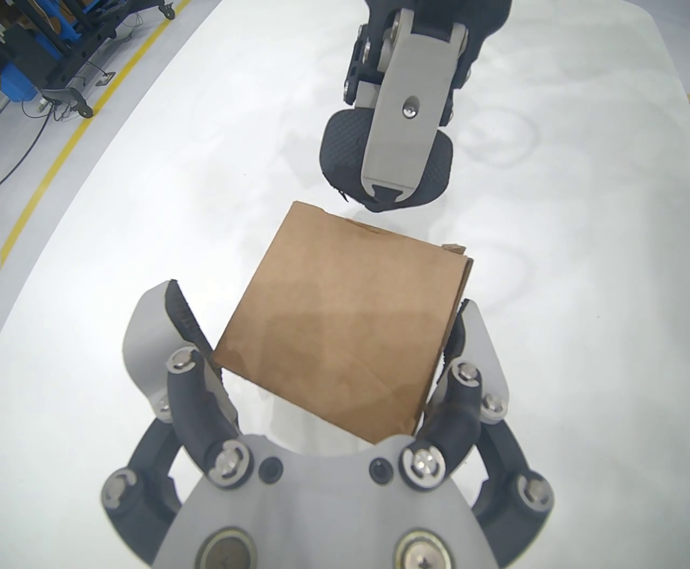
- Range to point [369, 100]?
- It's 106 millimeters away.
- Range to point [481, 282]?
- It's 179 millimeters away.
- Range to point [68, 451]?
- It's 173 millimeters away.
